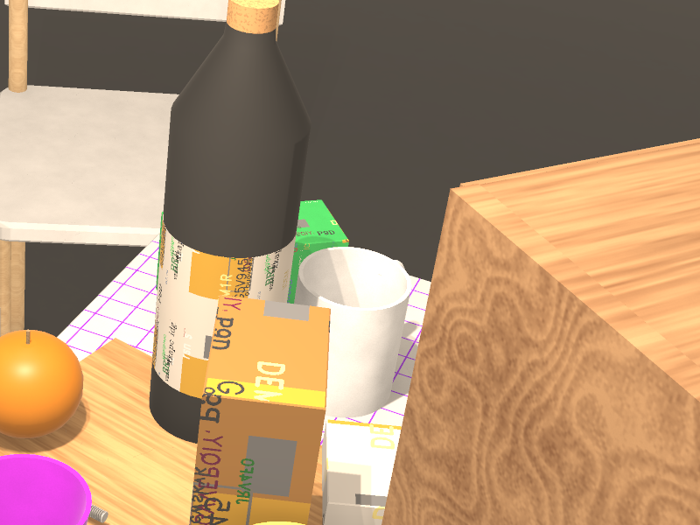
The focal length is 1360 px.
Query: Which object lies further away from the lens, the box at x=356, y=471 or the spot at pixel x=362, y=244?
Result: spot at pixel x=362, y=244
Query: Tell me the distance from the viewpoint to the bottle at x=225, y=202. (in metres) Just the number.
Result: 0.834
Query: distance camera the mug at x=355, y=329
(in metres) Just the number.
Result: 0.943
